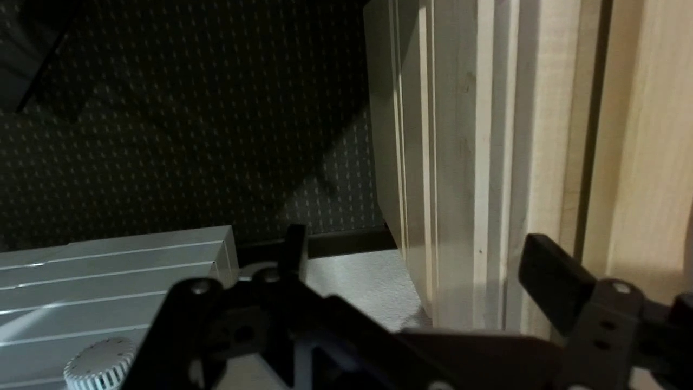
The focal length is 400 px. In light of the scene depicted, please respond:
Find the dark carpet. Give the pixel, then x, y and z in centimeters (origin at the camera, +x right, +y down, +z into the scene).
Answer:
(216, 109), at (-28.6, -19.2, 87.1)

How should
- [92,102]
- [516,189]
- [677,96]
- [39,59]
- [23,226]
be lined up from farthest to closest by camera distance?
1. [23,226]
2. [92,102]
3. [39,59]
4. [516,189]
5. [677,96]

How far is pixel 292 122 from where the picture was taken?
0.890m

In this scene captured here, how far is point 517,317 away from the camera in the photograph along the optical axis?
238 millimetres

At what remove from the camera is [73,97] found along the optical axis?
0.844 metres

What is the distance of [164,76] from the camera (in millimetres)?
842

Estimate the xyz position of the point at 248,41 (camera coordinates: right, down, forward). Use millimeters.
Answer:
(-205, -325, 829)

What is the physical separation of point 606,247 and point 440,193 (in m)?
0.194

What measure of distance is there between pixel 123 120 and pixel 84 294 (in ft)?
1.431

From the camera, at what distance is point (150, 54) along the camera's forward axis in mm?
827

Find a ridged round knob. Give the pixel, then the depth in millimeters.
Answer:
(101,361), 372 millimeters

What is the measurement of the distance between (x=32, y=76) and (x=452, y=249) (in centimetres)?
85.9

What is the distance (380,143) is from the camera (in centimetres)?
72.7

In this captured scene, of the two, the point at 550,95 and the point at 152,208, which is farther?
the point at 152,208

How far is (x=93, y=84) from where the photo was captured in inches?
33.02

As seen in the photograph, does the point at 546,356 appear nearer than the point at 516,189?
Yes

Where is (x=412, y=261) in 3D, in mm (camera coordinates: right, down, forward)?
(90, 88, 545)

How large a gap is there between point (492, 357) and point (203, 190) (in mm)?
918

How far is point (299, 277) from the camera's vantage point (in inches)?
4.92

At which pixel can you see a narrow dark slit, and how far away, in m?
(596, 109), 0.183 m
